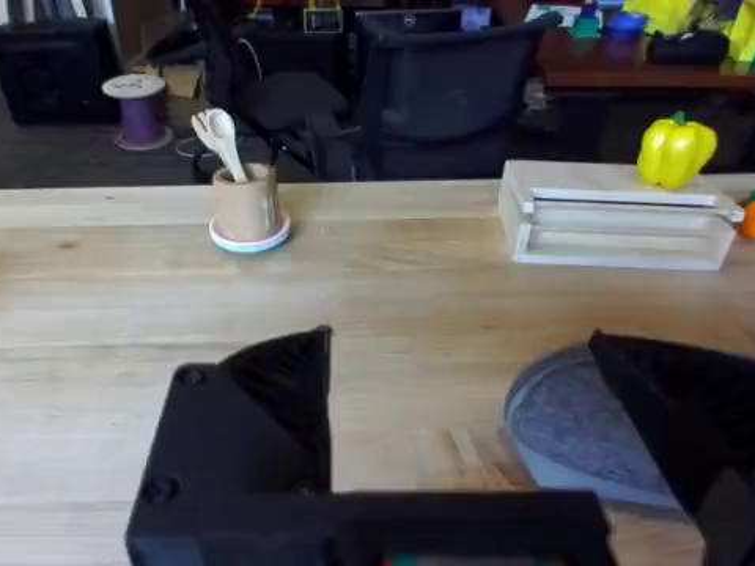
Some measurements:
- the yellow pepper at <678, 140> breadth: 57 millimeters
